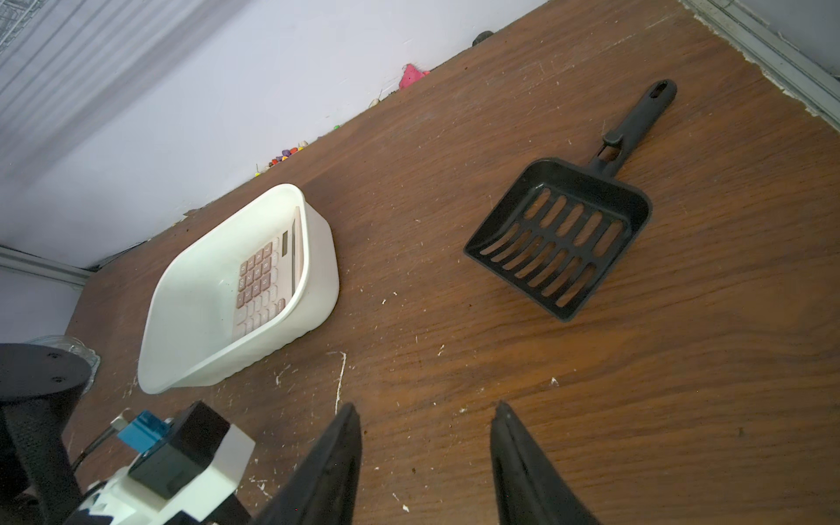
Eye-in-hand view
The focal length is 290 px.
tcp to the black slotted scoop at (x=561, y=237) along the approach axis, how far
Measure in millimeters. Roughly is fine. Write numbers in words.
One hundred sixty-nine millimetres
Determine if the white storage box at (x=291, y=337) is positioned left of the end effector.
Yes
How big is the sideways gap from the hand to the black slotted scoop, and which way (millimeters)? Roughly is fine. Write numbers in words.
One hundred seventeen millimetres right
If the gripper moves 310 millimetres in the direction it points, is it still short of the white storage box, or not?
No
